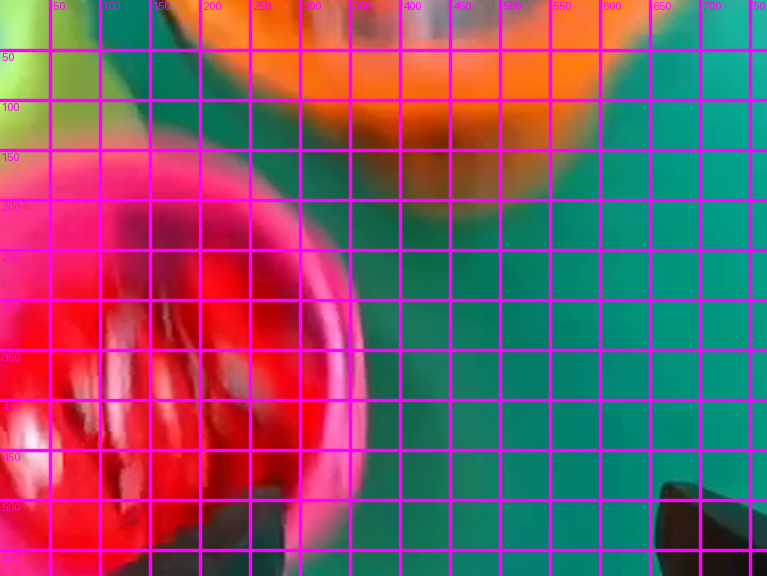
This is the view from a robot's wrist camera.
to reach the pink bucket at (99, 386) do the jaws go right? no
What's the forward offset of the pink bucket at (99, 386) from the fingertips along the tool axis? about 5.8 in
